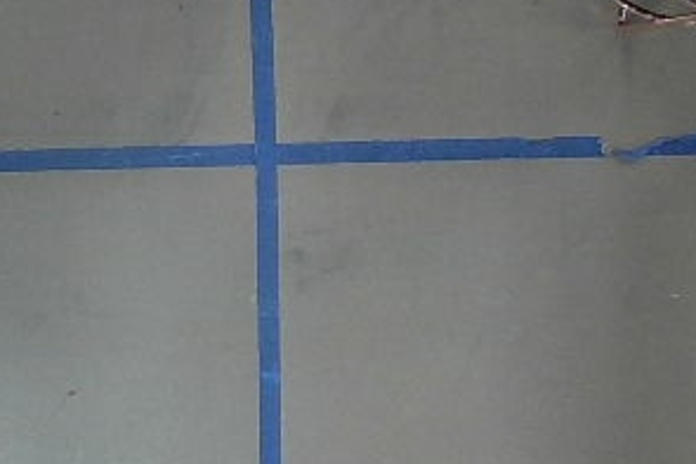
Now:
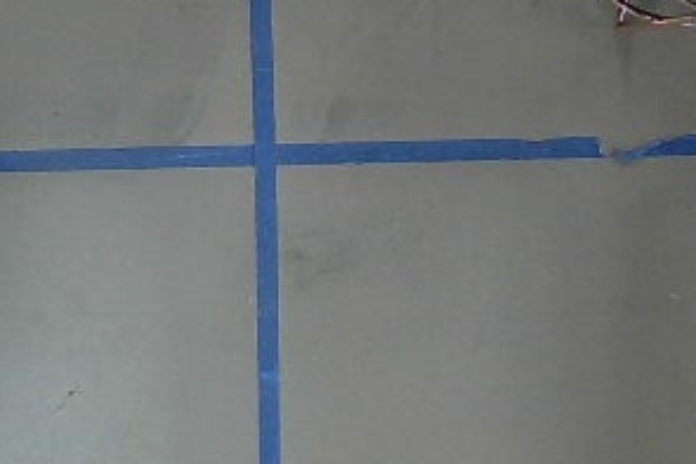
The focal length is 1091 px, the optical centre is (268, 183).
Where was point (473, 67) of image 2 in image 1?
[474, 66]
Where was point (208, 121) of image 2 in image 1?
[209, 120]
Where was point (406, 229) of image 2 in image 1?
[408, 229]
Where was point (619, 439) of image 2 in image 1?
[620, 439]
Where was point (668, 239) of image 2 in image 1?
[670, 238]
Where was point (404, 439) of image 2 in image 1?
[405, 439]
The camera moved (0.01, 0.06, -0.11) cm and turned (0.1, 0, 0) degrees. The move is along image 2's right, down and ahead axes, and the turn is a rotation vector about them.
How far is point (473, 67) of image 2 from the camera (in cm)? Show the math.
Same point in image 1: (474, 66)
Lens distortion: small
Corrected for the turn = (474, 66) rotated by (-0.1, 0, 0) degrees = (474, 68)
Parallax in x = 474 - 473 = 1 px, too small to triangulate
Estimated depth ~ 49.5 cm
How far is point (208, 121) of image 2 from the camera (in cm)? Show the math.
Same point in image 1: (209, 120)
Lens distortion: small
Corrected for the turn = (209, 120) rotated by (-0.1, 0, 0) degrees = (209, 122)
Parallax in x = 209 - 208 = 1 px, too small to triangulate
Estimated depth ~ 49.6 cm
